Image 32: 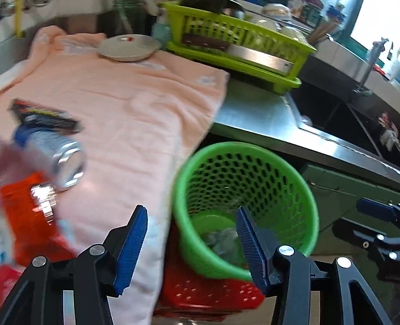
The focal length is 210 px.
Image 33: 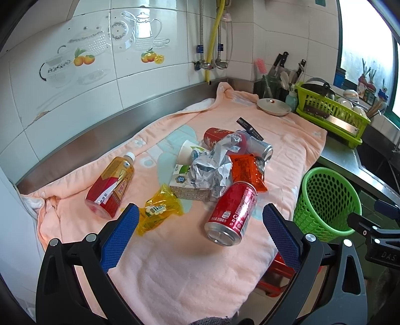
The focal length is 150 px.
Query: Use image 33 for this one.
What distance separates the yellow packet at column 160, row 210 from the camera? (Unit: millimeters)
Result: 246 millimetres.
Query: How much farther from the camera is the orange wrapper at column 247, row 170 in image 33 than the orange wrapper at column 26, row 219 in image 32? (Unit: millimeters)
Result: 181 millimetres.
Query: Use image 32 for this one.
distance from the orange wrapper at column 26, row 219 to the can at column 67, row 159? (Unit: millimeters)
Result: 83 millimetres.
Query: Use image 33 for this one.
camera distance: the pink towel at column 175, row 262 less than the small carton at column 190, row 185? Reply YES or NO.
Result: YES.
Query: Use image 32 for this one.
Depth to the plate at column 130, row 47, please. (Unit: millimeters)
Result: 517 millimetres.
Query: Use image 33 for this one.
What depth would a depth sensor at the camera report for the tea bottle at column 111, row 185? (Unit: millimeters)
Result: 272 millimetres.
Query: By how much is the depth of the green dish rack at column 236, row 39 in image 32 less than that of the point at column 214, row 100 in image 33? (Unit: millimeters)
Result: 257 millimetres.
